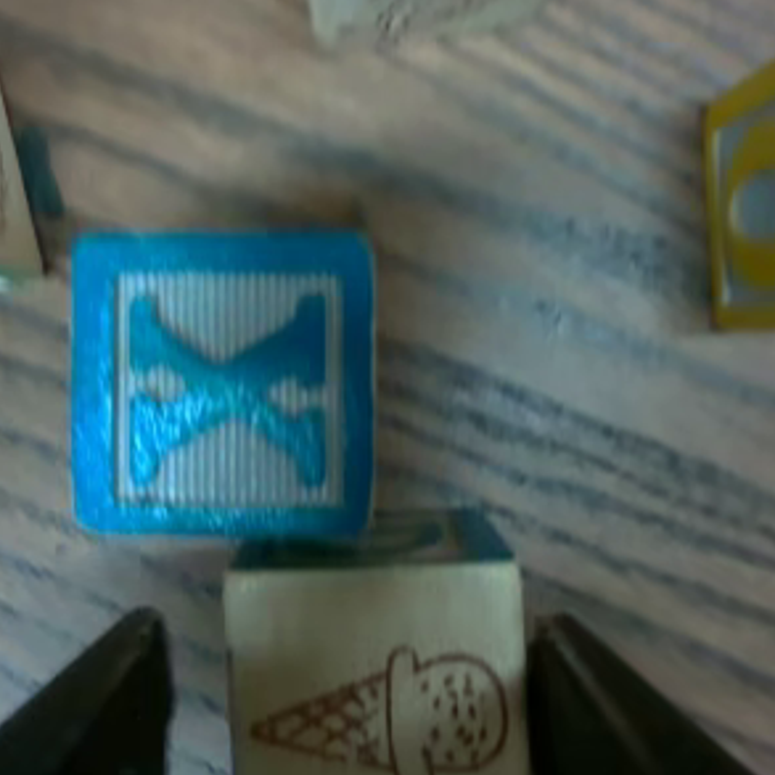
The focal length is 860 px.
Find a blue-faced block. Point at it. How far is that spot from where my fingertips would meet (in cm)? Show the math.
Where the fingertips would meet: pixel (342, 661), depth ≈ 9.5 cm
Blue-faced block: pixel (220, 318), depth ≈ 8.3 cm
Forward = object depth - fingertip depth = 8.3 - 9.5 = -1.2 cm
Right of the fingertips ≈ -1.2 cm
Down from the fingertips ≈ -3.7 cm
Distance = √(forward² + right² + down²) = √((-1.2)² + (-1.2)² + (-3.7)²) = 4.1 cm
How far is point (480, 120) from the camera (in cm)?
11.4
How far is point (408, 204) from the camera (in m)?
0.114
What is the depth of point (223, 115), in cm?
11.4
